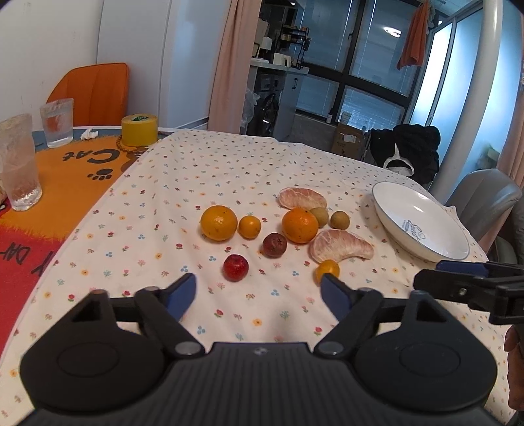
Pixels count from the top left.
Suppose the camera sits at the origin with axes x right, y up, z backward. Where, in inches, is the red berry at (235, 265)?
[-0.9, -1.7, -8.6]
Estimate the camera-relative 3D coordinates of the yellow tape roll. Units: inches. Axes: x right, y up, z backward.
[-9.2, 7.0, -16.2]
